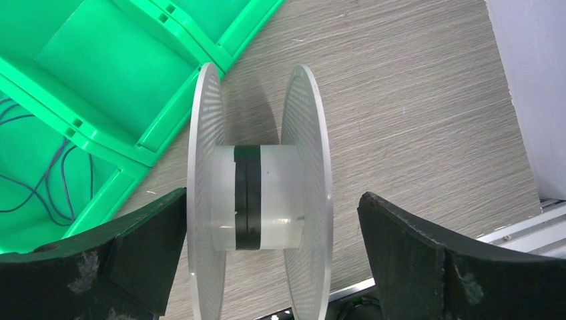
Does the pale perforated plastic spool seen at (303, 129) lie closer to the camera than the green plastic bin seen at (105, 60), or farther from it?
Answer: Closer
is the pale perforated plastic spool seen at (303, 129) left or right of the green plastic bin seen at (105, 60) in this picture?
Answer: Right
When the green plastic bin seen at (105, 60) is moved to the pale perforated plastic spool seen at (303, 129), is the motion up or down in the image?
Answer: Down
